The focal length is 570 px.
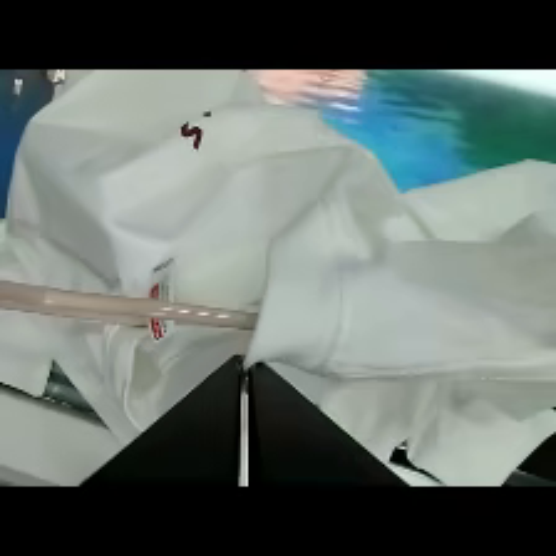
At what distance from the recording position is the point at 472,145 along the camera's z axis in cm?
42.1

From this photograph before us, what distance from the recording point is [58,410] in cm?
50.4

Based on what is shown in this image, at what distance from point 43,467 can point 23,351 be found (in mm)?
107

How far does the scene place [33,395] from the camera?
20.02 inches

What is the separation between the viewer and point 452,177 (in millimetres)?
425

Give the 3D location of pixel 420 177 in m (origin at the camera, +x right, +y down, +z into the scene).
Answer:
(0.135, -0.098, 0.428)

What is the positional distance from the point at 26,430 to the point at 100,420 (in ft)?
0.234

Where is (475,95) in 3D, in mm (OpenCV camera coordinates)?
(170, -155, 415)

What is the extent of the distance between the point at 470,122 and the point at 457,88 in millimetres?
27

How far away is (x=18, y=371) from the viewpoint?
1.664 ft

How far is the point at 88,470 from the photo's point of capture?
50.5 centimetres

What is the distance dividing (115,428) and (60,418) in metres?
0.058

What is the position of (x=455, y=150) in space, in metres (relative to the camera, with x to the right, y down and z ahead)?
(0.159, -0.117, 0.423)

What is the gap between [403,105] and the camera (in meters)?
0.427

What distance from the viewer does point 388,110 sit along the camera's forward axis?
0.429 metres

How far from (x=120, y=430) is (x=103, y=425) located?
2.7 cm

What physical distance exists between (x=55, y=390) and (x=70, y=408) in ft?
0.068

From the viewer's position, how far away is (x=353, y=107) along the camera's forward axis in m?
0.432
